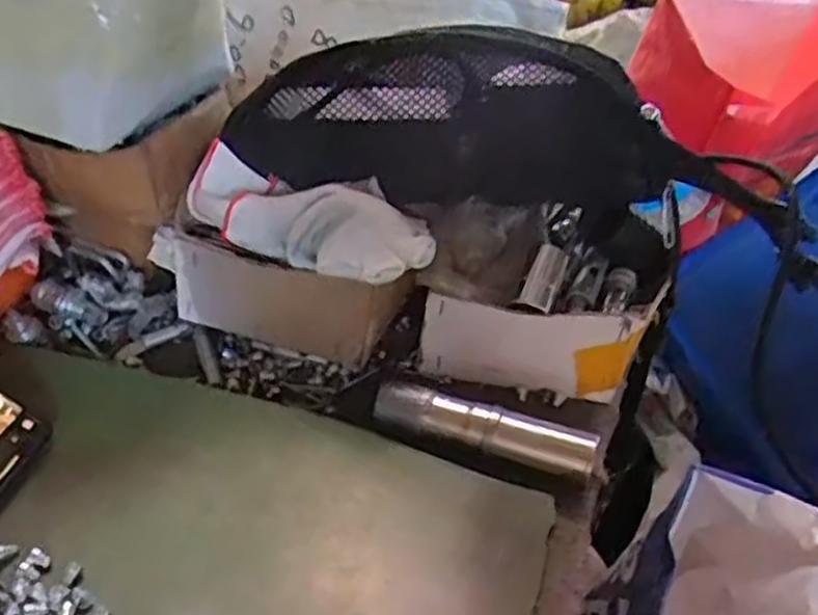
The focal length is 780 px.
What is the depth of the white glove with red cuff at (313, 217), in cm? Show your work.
Edge pixels: (189, 185), (435, 250)
True size ≈ 14.8 cm
Size in the image = √((435 − 189)² + (250 − 185)²) = 254 px
Distance from the camera = focal length × true size / size in the image = 780 × 14.8 / 254 = 45.4 cm
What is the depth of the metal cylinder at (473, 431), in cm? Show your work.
Edge pixels: (376, 397), (595, 461)
True size ≈ 12.4 cm
Size in the image = √((595 − 376)² + (461 − 397)²) = 228 px
Distance from the camera = focal length × true size / size in the image = 780 × 12.4 / 228 = 42.4 cm
